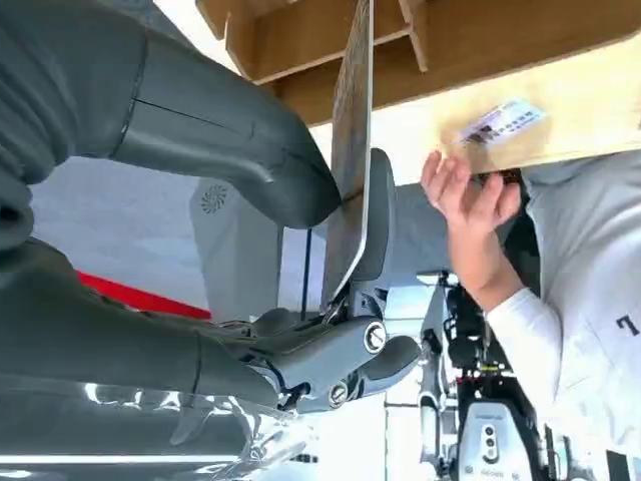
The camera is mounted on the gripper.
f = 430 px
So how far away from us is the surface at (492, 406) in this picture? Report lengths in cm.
175.9 cm
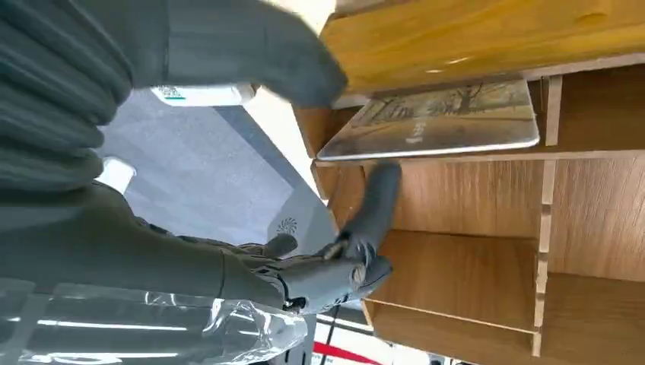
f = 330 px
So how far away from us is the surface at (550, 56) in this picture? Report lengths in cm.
9.9 cm
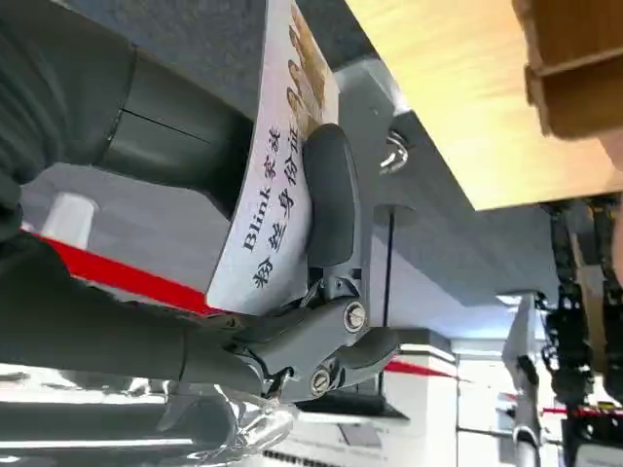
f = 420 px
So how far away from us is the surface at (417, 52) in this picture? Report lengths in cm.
32.6 cm
